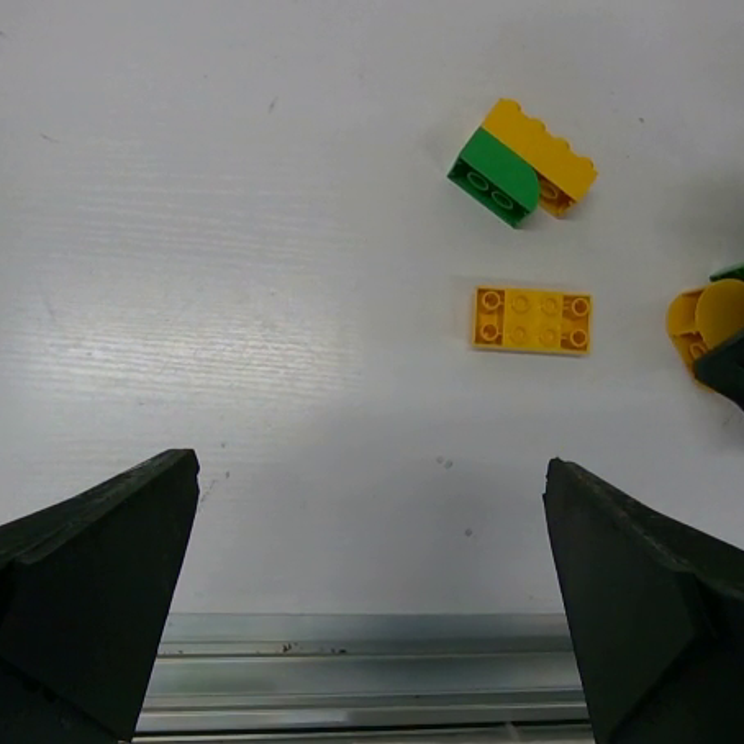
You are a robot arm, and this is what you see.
If you covered the left half of this photo with your hand, would most of the yellow lego at pixel (530, 320) still be visible?
yes
Would the green lego at pixel (489, 171) survive a crop that discards the right half of the image?
no
If this photo were turned upside down, which would then appear higher in it: the yellow lego at pixel (530, 320) or the green lego at pixel (489, 171)?
the yellow lego
